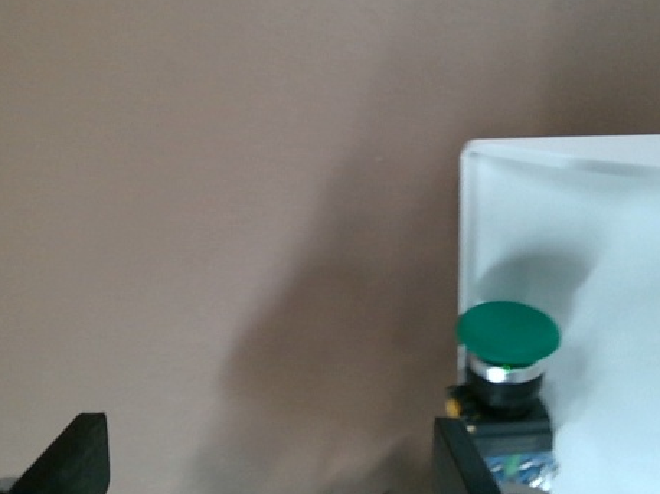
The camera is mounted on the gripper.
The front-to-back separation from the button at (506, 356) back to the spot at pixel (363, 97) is 2.5 inches.
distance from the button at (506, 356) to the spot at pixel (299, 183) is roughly 5.9 inches
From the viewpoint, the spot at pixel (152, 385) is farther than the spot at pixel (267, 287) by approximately 2.2 inches.
